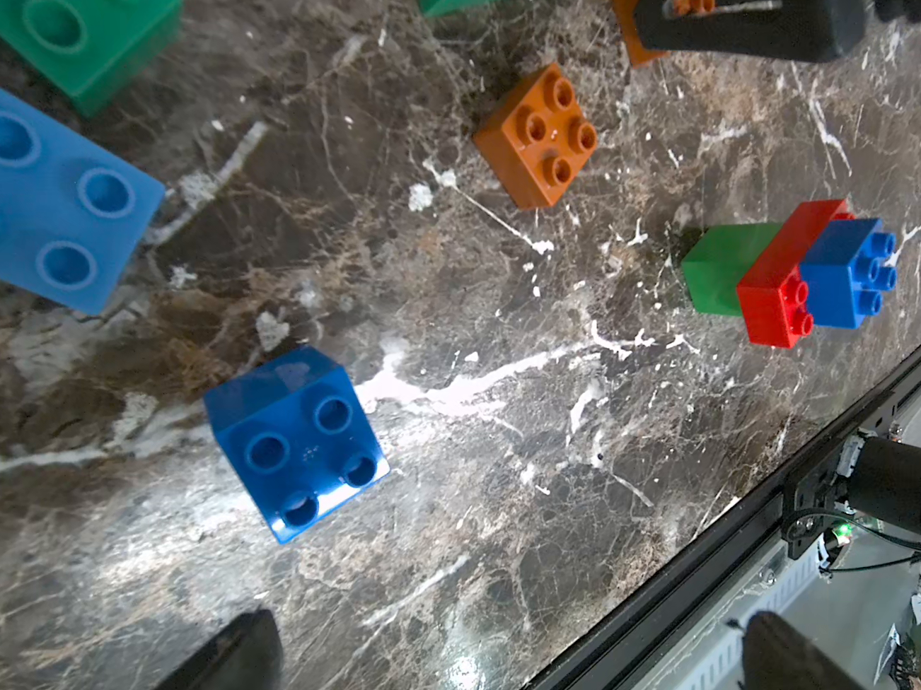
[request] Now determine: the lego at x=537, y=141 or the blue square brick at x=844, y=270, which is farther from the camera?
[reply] the blue square brick
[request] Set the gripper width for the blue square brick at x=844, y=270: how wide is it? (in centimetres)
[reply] 4.0 cm
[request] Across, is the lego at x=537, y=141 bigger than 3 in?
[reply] no
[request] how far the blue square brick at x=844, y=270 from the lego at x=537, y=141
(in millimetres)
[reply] 135 mm
